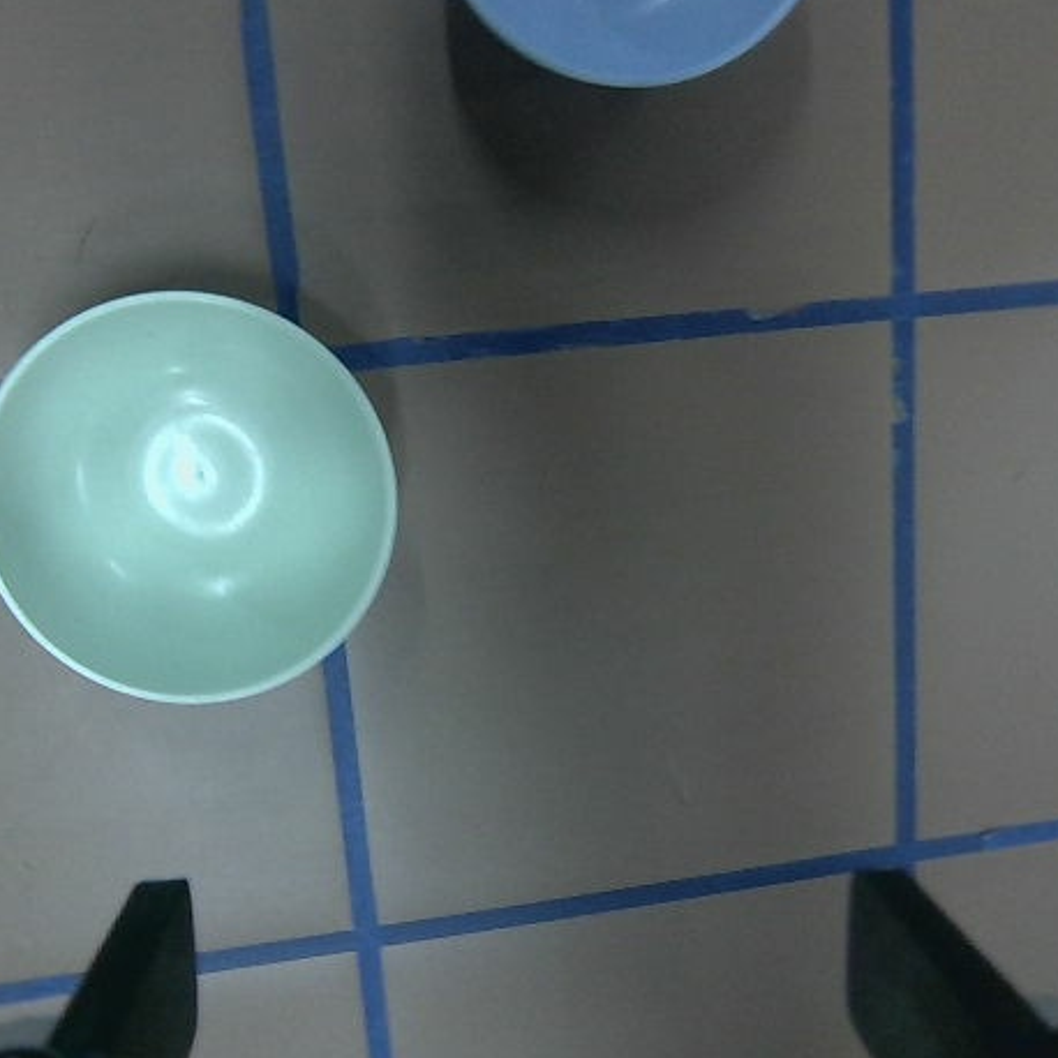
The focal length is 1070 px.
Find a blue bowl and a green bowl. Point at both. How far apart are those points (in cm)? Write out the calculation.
Blue bowl: at (634, 21), depth ≈ 38.5 cm
Green bowl: at (185, 472), depth ≈ 40.0 cm
Offset across the image ≈ 23.0 cm
Depth offset = 40.0 - 38.5 = 1.5 cm
Distance = sqrt(offset across the image^2 + depth offset^2) = sqrt(23.0^2 + 1.5^2) = 23.0 cm
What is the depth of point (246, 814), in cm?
43.6
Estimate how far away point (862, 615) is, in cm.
45.6
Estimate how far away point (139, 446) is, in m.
0.39
